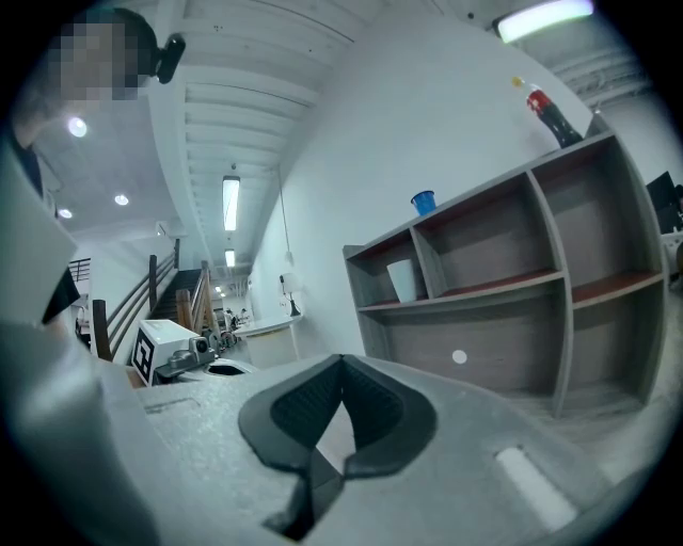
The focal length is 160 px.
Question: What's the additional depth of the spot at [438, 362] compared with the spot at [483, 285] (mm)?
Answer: Depth difference is 147 mm.

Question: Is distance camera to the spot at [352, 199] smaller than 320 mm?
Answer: No.

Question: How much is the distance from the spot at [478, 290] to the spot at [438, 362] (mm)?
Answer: Around 341 mm, point to point.

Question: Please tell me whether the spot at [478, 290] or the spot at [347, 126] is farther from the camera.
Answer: The spot at [347, 126], by depth.

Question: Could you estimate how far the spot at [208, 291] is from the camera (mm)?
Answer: Its depth is about 3103 mm.

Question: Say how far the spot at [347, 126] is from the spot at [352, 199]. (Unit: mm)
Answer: Somewhere around 487 mm.

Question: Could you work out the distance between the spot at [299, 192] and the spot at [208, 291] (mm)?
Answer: Around 3469 mm.

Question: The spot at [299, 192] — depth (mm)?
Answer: It's 1313 mm away.

